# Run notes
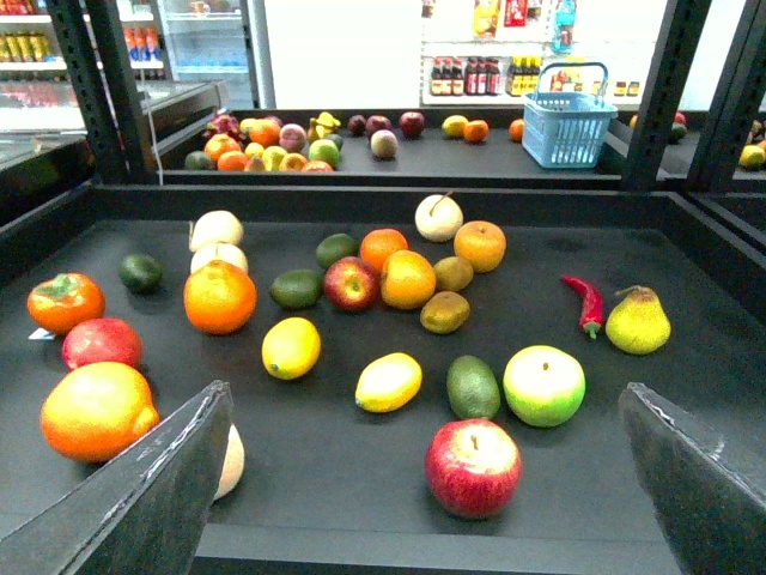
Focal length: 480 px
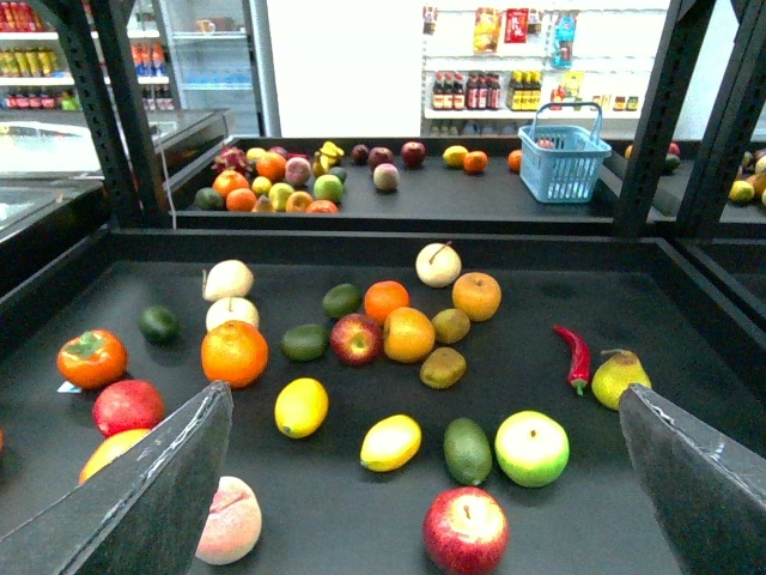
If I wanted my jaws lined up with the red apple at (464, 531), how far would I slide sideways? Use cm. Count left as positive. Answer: -7.0
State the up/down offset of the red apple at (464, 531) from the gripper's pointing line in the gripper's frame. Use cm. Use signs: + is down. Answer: +35.6
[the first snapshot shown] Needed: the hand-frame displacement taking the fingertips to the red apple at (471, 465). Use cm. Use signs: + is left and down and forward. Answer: (-6.7, +25.9, +20.1)
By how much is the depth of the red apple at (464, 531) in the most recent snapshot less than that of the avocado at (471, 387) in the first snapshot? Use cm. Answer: 6.9
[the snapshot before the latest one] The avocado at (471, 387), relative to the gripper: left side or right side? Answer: right
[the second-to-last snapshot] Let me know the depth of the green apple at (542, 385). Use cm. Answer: 50.6
